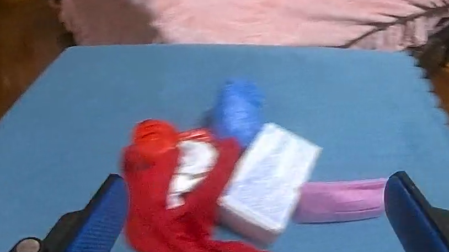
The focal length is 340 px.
Pushing the pink face mask away from the red wrapper: left or right, camera view?
a. right
b. left
Answer:
a.
Taking x as the pixel column, increasing rightward, which object would argmin over x return: the red wrapper or the pink face mask?
a. the pink face mask
b. the red wrapper
Answer:
b.
